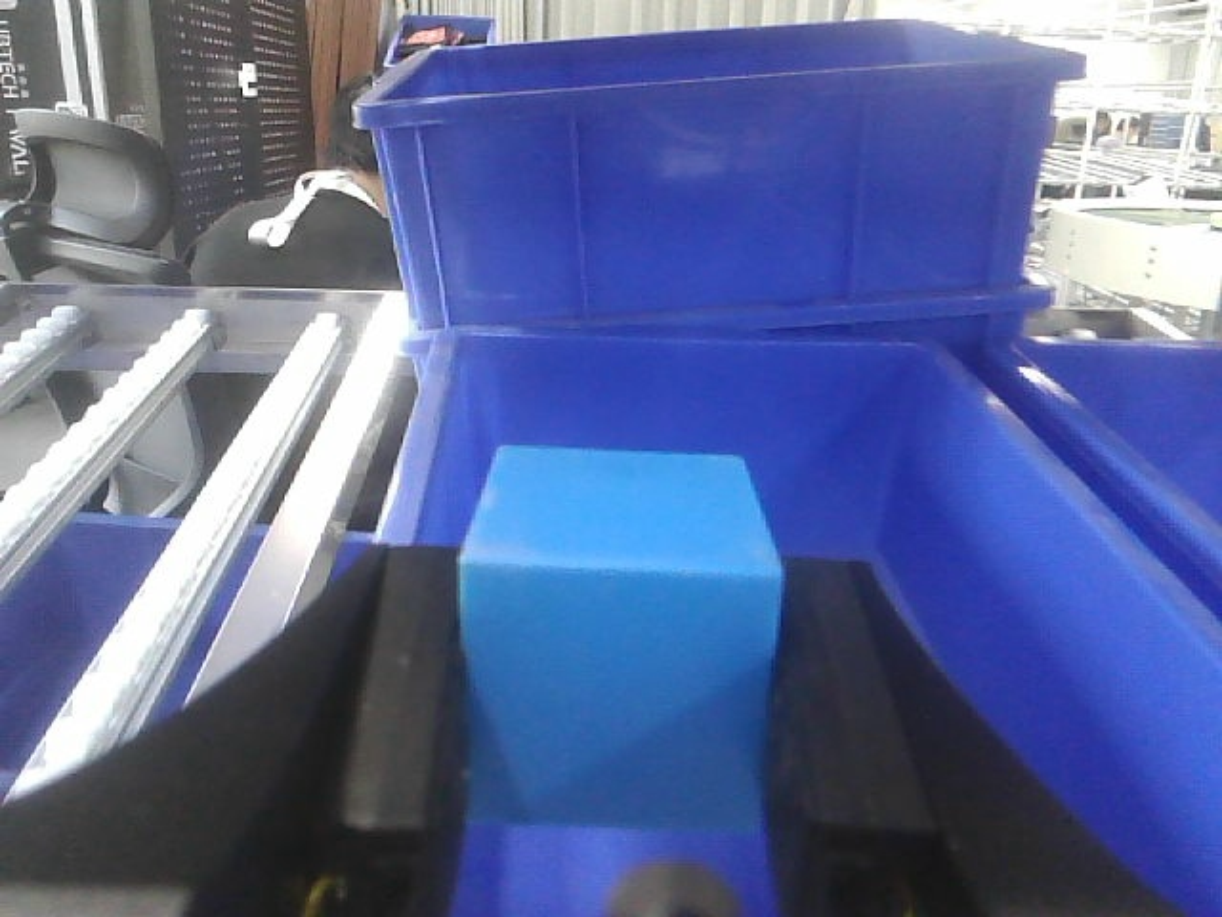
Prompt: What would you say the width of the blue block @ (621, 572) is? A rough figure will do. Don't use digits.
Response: Three centimetres

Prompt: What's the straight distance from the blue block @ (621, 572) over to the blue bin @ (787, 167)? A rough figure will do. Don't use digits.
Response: Fifty-six centimetres

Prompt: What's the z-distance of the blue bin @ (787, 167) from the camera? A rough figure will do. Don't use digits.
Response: Sixty-one centimetres

